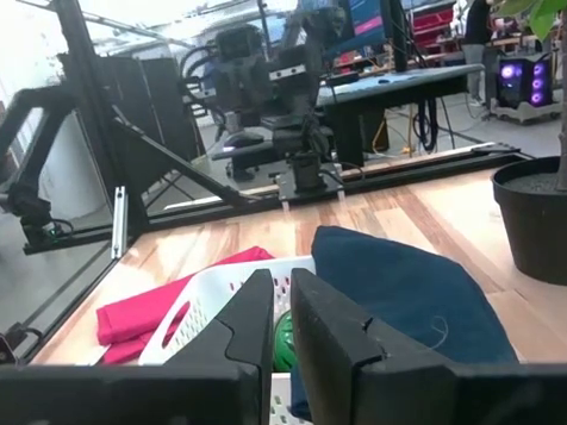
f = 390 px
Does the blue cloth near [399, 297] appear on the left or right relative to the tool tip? Right
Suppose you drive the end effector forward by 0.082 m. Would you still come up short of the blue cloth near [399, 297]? Yes
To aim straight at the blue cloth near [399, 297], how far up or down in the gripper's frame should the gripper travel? 0.095 m down
